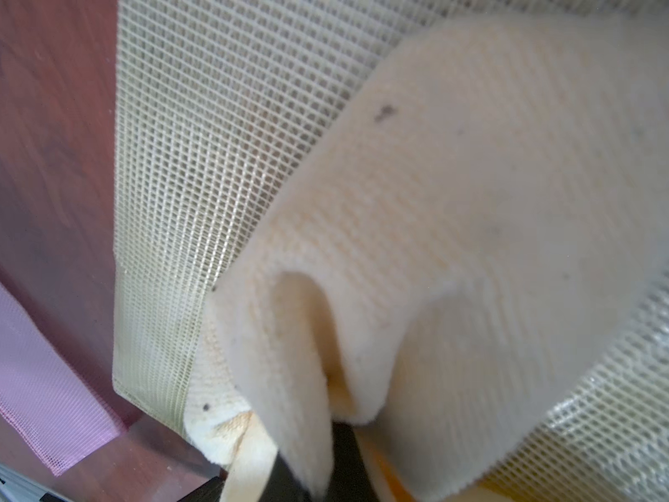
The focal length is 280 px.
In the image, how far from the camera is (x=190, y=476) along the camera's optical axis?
0.208 m

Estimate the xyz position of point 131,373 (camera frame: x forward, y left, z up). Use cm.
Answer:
(17.0, 12.5, -7.1)

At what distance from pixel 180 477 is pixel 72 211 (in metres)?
0.199

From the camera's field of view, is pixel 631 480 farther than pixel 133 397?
No

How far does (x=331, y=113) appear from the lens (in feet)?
0.247

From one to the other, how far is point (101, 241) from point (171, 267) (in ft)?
0.137

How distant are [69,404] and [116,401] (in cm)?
7.3

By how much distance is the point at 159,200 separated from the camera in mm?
106

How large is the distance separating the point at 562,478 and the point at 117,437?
287 millimetres

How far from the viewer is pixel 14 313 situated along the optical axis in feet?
0.611

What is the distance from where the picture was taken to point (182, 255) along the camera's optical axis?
4.50 inches

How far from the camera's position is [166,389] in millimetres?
165

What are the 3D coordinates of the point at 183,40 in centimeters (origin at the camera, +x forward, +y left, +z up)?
(7.9, 4.4, 5.7)

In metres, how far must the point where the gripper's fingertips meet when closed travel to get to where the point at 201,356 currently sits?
0.063

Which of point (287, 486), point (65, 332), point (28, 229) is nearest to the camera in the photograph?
point (287, 486)

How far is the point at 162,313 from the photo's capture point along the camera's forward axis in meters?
0.135

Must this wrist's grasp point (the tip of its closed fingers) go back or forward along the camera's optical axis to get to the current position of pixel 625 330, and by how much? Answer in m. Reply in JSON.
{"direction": "back", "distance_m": 0.021}

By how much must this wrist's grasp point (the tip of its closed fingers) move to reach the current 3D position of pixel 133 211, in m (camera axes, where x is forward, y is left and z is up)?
(0.018, 0.085, 0.065)

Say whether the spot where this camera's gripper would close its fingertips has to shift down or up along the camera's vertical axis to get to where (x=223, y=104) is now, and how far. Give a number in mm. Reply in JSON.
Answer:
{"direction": "up", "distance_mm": 91}

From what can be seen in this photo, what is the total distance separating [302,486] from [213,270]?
0.077 metres

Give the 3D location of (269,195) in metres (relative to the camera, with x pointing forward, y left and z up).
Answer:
(0.091, 0.021, 0.017)

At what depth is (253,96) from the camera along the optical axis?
79 millimetres

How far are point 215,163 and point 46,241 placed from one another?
0.126 meters

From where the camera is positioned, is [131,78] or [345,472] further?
[131,78]

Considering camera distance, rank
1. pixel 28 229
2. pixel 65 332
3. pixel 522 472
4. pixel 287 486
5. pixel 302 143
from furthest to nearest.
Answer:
1. pixel 65 332
2. pixel 28 229
3. pixel 522 472
4. pixel 302 143
5. pixel 287 486

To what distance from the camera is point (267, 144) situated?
8.4cm

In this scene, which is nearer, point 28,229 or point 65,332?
point 28,229
